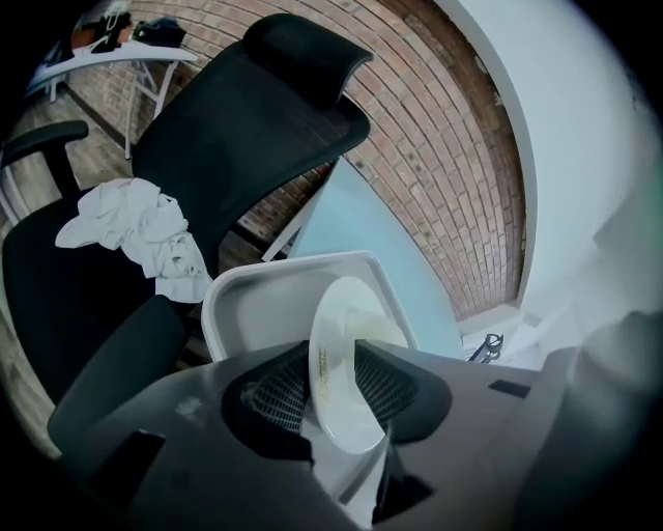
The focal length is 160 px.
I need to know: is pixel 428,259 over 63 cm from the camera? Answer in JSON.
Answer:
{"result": true}
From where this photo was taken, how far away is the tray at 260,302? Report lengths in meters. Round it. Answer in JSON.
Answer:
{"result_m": 0.10}
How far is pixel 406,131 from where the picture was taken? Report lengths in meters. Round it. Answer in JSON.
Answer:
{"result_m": 0.45}
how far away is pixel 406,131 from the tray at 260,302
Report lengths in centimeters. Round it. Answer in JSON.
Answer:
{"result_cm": 72}
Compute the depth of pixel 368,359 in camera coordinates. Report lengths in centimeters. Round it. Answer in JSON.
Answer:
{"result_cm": 8}
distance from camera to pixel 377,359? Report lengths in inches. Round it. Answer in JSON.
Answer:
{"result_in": 3}
